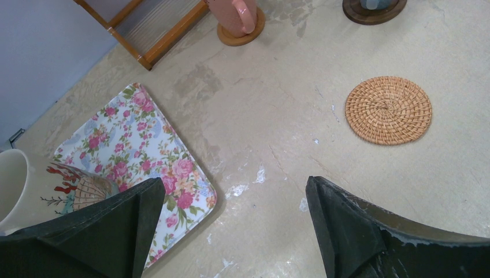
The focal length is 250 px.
How far must the jaws travel forward to reach the level of the empty tan coaster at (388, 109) (centimetres)?
15.9
How far is the empty tan coaster laterally from where the fingertips are (centimetres)?
18.5 right
